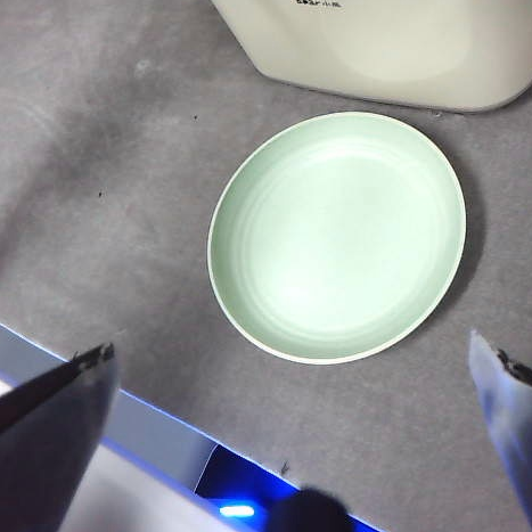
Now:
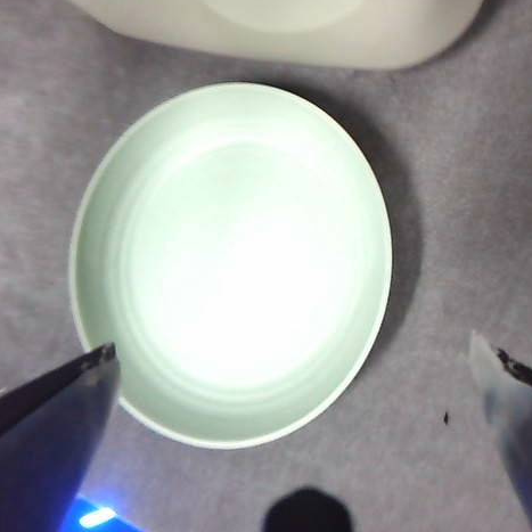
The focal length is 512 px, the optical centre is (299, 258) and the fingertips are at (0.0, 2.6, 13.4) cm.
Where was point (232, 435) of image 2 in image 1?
[322, 357]
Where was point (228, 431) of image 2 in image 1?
[318, 355]
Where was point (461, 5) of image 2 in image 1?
[528, 69]
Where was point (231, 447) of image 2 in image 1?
[321, 363]
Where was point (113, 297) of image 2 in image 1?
[235, 261]
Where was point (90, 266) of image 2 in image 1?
[221, 238]
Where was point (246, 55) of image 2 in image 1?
[362, 97]
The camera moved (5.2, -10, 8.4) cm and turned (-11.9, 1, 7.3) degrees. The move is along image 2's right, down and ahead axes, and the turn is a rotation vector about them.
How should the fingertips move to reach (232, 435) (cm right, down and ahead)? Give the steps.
Same point in image 1: (322, 357)
Lens distortion: small
Without the rotation = (322, 357) rotated by (11.9, -1, -7.3) degrees = (318, 247)
Disparity in y = 247 - 435 = -188 px
Pixels from centre = 247 - 258 = -11 px
Depth = (focal length · move down - pixels from centre · move ahead) / disparity = (512 · (-10) - (-11) · 8.4) / (-188) = (-5120 - (-92.4)) / (-188) = -5027.6 / (-188) = 26.7 cm
Right of the camera = (x - centre x) · depth / focal length = (232 - 299) · 26.7 / 512 = -3.5 cm
Down from the camera = (y - centre y) · depth / focal length = (435 - 258) · 26.7 / 512 = 9.2 cm
From the fingertips = (right, down, depth) - fingertips = (-3.5, 9.2, 26.7) - (0.0, 2.6, 13.4) = (-3.5, 6.6, 13.3) cm
Is that point where the fingertips would close? no
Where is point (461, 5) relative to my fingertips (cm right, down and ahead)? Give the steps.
Same point in image 1: (528, 69)
Lens distortion: small
Without the rotation = (528, 69) rotated by (11.9, -1, -7.3) degrees = (507, -93)
Disparity in y = -93 - 5 = -98 px
Pixels from centre = -93 - 258 = -351 px
Depth = (focal length · move down - pixels from centre · move ahead) / disparity = (512 · (-10) - (-351) · 8.4) / (-98) = (-5120 - (-2948.4)) / (-98) = -2171.6 / (-98) = 22.2 cm
Right of the camera ≈ 6.9 cm
Down from the camera ≈ -10.8 cm
From the fingertips = (right, down, depth) - fingertips = (6.9, -10.8, 22.2) - (0.0, 2.6, 13.4) = (6.9, -13.4, 8.8) cm
Is that point where the fingertips would close? no
